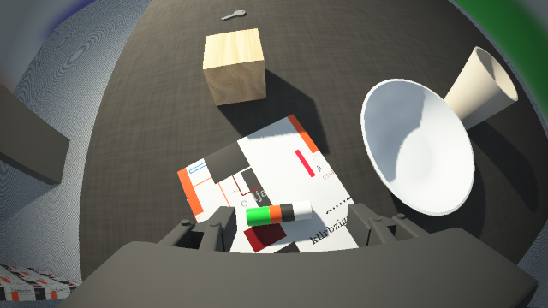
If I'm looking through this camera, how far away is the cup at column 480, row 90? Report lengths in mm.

152mm

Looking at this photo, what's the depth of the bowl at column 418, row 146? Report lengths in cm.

20.0cm

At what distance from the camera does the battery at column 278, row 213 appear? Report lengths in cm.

15.1cm

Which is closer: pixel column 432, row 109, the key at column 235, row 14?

pixel column 432, row 109

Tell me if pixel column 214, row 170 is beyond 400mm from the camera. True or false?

false

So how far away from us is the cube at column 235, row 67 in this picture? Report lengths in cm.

17.7cm

